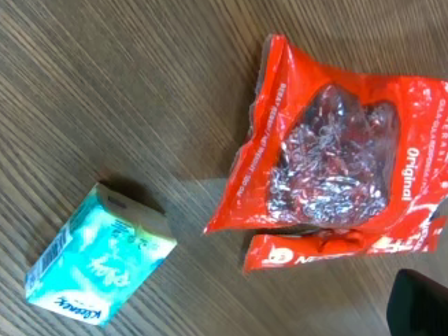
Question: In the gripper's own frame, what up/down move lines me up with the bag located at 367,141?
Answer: Down: 3.2 cm.

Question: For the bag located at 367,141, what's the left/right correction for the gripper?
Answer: Right: 10.4 cm.

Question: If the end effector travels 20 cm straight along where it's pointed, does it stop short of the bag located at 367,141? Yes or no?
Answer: No.

